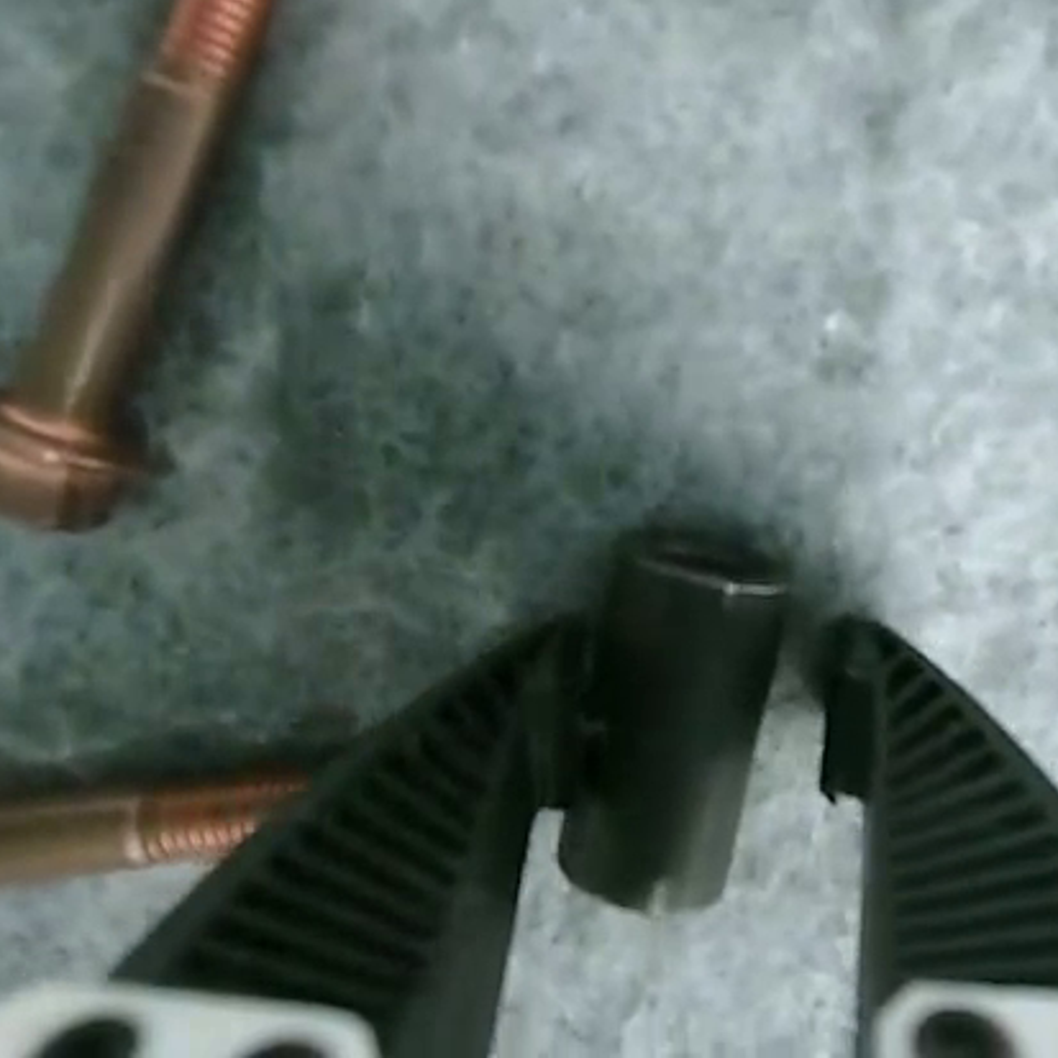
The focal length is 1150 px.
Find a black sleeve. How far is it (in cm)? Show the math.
Position in the image: (672, 713)
Opposite edges: (581, 704), (757, 739)
Size in pixels = √((757 − 581)² + (739 − 704)²) = 179 px
True size ≈ 1.7 cm
Depth = focal length × true size ÷ size in pixels = 1150 × 1.7 ÷ 179 = 10.9 cm
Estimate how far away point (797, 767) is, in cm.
11.9
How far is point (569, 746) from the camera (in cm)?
11.0
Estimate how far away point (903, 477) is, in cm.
11.5
